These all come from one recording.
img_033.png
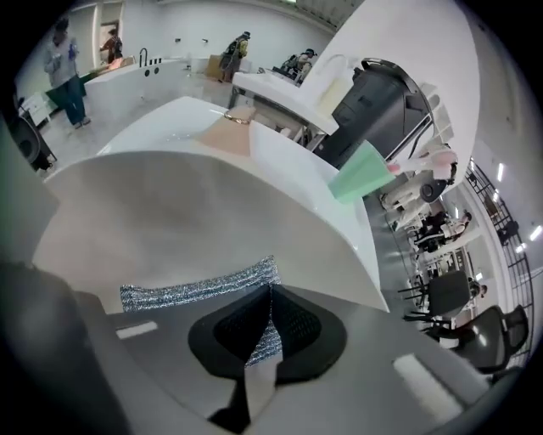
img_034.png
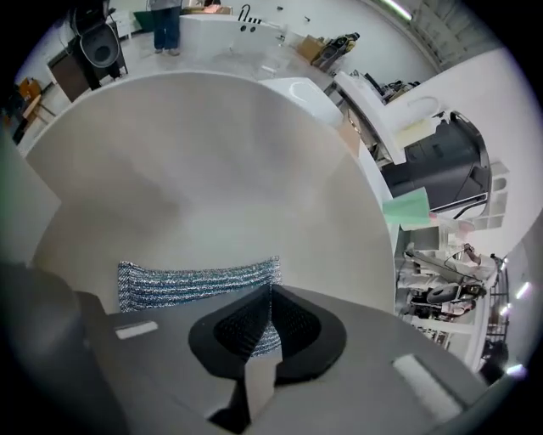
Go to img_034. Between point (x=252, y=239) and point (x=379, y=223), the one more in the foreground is point (x=252, y=239).
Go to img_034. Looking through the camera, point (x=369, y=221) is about 5.6 in away.
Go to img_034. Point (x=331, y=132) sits 5.3 in from the camera.
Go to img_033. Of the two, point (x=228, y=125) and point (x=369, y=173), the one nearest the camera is point (x=228, y=125).
